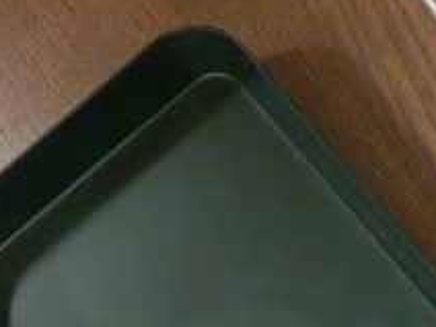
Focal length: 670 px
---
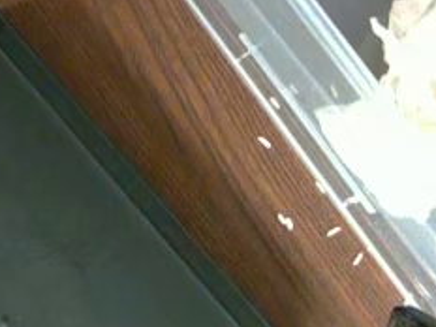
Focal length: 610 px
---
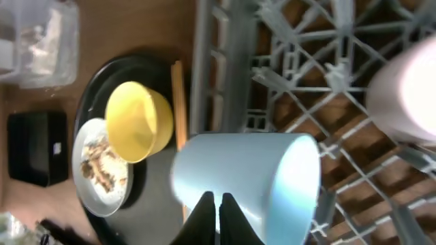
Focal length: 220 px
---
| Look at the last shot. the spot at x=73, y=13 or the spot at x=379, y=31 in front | spot at x=379, y=31 |
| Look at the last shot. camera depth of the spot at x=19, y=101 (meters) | 0.701 |
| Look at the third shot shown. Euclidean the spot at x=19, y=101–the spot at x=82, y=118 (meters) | 0.418 |
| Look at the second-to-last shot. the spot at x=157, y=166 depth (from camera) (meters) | 0.297 |
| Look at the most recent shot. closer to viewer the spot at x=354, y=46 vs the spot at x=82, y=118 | spot at x=354, y=46 |
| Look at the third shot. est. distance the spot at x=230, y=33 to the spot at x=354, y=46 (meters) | 0.118 |
